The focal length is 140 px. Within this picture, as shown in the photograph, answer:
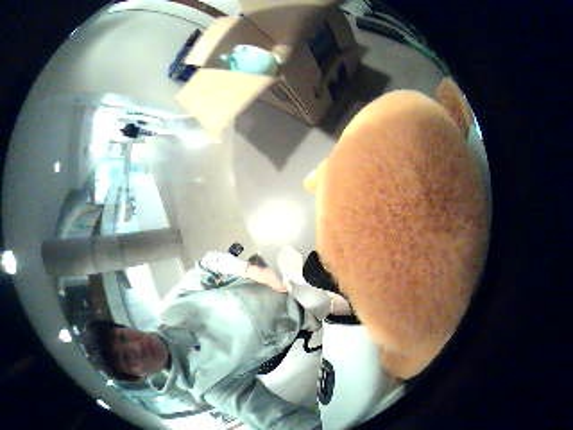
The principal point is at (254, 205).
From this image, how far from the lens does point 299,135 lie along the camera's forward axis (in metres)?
0.257

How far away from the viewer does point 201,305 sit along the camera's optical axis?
1.222 ft

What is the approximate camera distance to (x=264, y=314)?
380 millimetres

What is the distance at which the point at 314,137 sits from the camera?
0.239 m

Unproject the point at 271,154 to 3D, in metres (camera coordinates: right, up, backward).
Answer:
(0.039, 0.115, -0.302)

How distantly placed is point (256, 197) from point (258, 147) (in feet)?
0.402

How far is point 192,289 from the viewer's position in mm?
447

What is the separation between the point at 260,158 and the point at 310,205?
159mm

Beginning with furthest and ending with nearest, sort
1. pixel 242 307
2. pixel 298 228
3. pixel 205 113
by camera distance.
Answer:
pixel 242 307 > pixel 298 228 > pixel 205 113

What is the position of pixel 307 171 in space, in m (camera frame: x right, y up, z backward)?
(0.102, 0.067, -0.253)

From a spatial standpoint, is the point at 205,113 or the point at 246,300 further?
the point at 246,300

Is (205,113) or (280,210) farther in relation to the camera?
(280,210)

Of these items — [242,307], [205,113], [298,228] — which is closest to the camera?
[205,113]

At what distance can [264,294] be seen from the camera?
450mm

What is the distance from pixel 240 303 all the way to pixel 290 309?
0.194 m

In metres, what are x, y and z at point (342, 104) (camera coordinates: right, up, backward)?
(0.167, 0.191, -0.195)

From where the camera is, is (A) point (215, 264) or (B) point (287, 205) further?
(A) point (215, 264)

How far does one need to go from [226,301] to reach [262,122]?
54.4cm

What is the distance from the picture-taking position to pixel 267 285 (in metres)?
0.497

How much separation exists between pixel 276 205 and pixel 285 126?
0.176m

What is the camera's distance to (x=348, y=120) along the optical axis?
0.195 meters

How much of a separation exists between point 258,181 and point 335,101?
0.242m

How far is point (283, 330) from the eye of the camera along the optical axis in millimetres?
358
